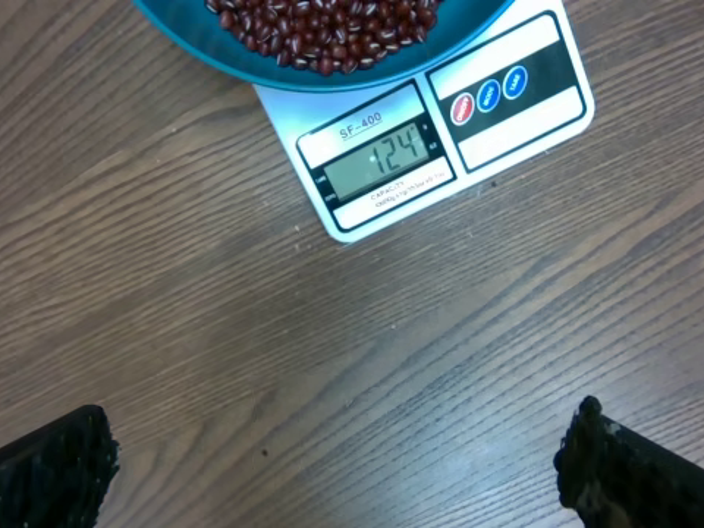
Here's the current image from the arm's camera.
Question: Quick one: fingertip distance to the scale at column 395, row 144? No need to be exact.
Answer: About 18cm straight-line.

